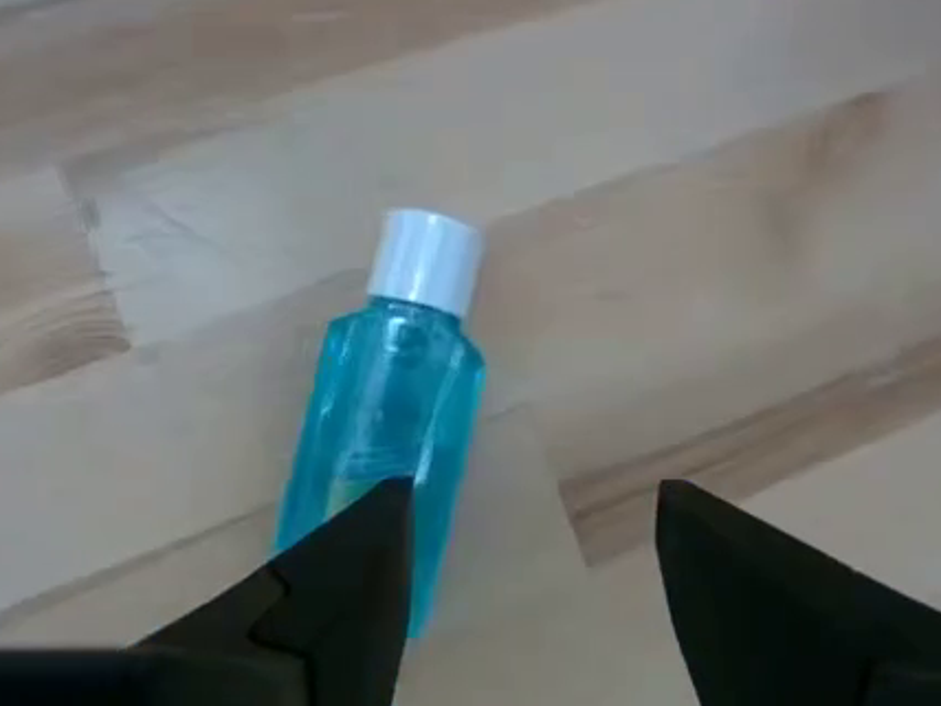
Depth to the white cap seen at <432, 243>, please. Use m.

0.147 metres

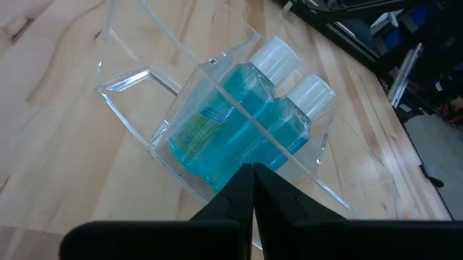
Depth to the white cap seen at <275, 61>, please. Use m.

0.129 metres

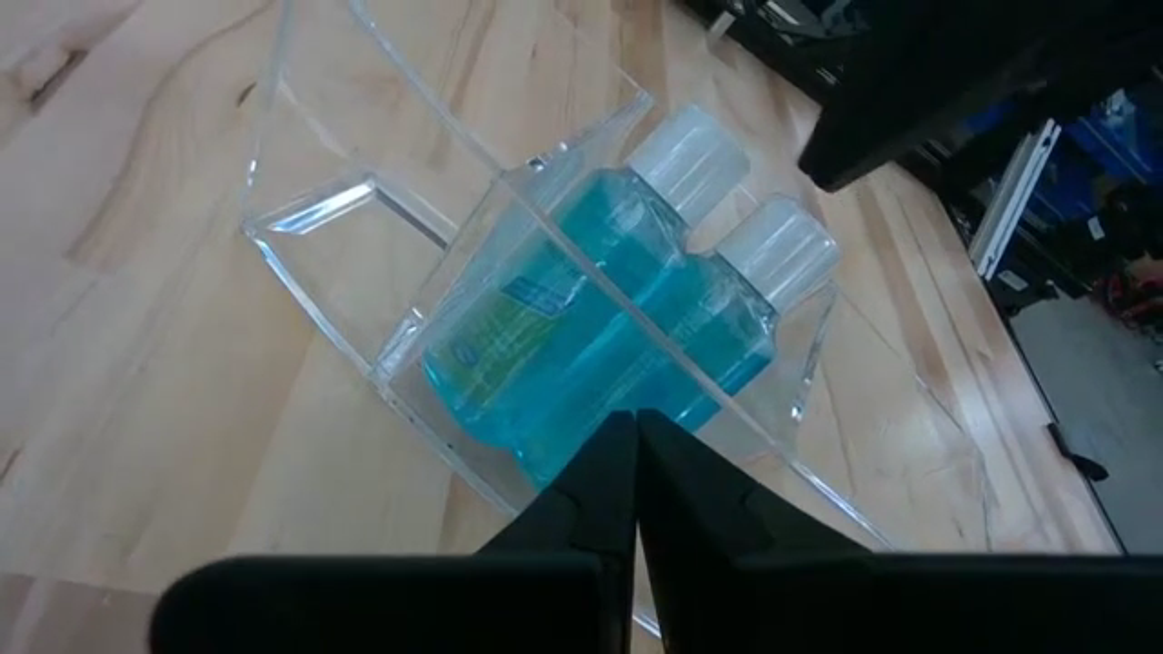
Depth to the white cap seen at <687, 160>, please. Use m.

0.129 metres

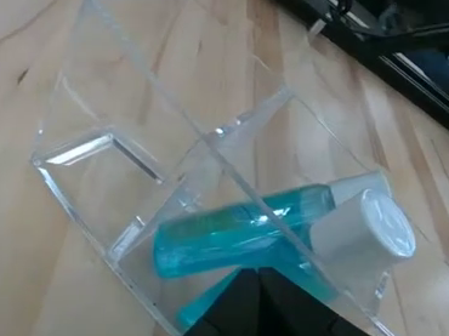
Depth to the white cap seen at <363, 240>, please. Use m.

0.103 metres

